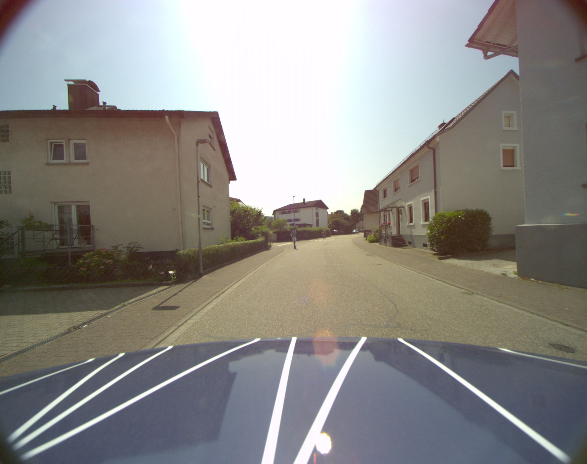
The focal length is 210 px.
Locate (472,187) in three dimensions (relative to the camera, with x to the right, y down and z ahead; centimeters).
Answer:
(936, -247, 1085)

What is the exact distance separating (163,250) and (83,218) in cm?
628

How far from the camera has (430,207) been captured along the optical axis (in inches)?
466

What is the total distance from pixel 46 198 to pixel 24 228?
1.99 m

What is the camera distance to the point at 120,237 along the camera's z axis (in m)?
9.18

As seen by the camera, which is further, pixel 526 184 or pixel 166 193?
pixel 166 193

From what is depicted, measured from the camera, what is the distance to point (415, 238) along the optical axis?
544 inches

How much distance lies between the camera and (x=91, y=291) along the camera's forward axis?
6033mm

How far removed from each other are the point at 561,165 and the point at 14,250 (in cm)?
1881

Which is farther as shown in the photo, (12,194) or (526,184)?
(12,194)

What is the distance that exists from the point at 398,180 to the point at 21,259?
22.1 metres

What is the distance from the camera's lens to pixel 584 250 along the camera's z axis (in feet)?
14.5

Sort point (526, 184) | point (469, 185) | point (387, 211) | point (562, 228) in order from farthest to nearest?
point (387, 211) > point (469, 185) > point (526, 184) > point (562, 228)

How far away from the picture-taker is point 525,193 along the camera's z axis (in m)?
5.39

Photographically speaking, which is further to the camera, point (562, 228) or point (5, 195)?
point (5, 195)

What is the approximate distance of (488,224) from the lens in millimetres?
9512

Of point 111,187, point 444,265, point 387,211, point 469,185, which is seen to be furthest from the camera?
point 387,211

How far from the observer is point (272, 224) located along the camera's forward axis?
134 ft

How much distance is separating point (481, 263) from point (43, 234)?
16828mm

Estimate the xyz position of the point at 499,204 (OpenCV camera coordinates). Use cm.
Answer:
(1109, -159, 1113)

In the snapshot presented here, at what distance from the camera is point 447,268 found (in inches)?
310

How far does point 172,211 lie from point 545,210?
40.7 feet

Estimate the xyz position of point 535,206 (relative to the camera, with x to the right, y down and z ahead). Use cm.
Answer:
(609, -70, 520)
